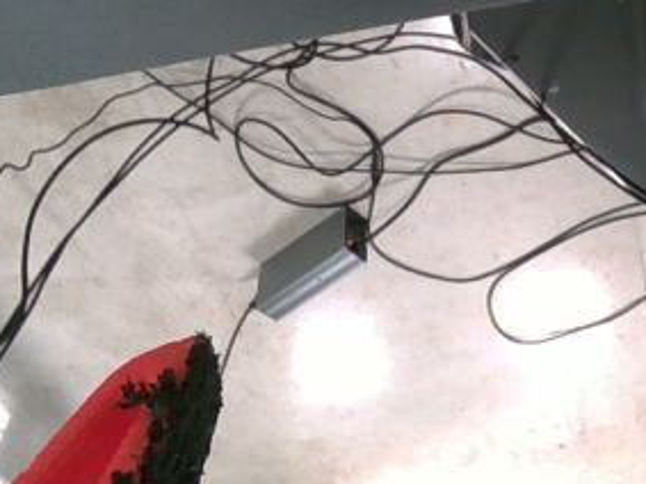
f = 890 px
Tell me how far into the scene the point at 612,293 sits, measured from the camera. 1.58 meters
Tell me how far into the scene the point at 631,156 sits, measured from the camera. 0.95 meters
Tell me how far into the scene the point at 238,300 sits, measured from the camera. 1.63 meters
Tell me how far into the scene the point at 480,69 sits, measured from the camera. 1.25 meters
